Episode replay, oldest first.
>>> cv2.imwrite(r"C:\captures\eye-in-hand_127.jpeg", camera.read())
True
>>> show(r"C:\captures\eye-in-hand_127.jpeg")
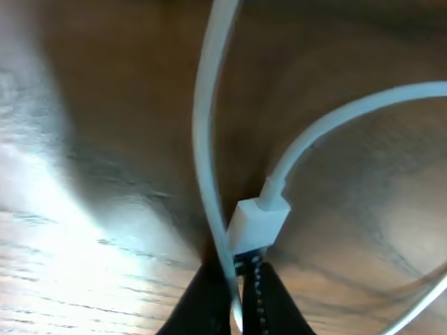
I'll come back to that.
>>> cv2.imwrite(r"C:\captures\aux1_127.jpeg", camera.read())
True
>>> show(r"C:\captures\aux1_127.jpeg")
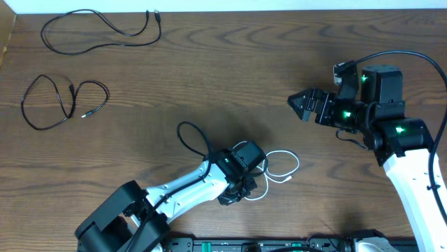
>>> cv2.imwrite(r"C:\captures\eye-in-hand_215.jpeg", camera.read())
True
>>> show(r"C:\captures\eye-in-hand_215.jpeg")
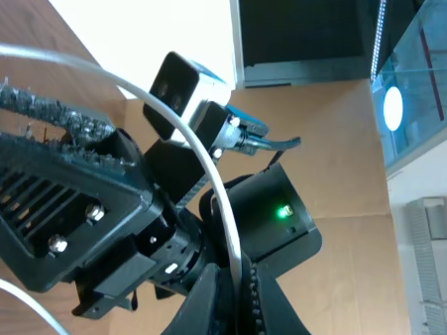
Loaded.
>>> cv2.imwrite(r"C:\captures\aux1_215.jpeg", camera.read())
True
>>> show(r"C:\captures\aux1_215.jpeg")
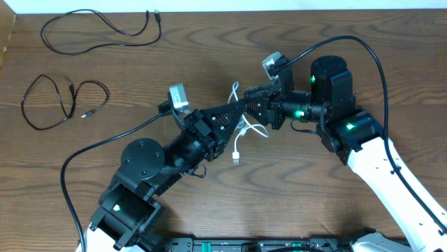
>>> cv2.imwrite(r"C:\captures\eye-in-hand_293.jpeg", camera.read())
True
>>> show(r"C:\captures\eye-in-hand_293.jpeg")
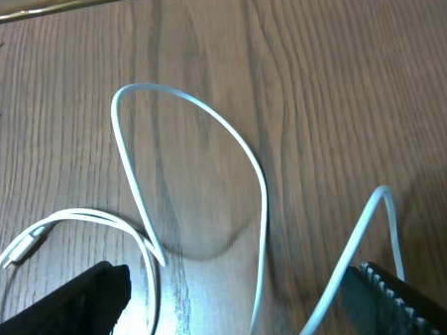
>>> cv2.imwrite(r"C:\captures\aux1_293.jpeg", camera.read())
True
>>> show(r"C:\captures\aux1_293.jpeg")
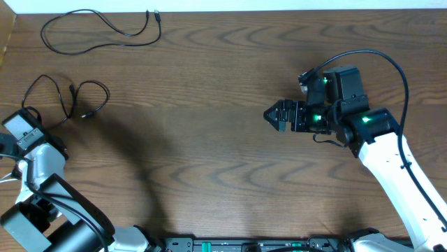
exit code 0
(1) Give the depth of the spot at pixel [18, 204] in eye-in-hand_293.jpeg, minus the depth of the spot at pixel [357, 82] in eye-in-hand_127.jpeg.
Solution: 15.0 cm
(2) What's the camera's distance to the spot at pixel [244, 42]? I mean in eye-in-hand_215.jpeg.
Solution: 91.1 cm
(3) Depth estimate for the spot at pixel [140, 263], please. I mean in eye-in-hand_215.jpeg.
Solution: 15.4 cm
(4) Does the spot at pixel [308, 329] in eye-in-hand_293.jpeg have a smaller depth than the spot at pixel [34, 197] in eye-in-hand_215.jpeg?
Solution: No
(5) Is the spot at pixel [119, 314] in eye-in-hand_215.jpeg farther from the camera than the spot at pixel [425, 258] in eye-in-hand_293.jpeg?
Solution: Yes
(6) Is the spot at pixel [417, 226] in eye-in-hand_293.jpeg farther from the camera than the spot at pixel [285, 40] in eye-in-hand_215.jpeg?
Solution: No
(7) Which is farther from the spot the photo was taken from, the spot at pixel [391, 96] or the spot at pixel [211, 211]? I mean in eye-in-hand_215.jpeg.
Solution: The spot at pixel [391, 96]
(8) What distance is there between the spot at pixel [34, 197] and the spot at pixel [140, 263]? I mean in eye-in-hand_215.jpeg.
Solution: 5.4 cm
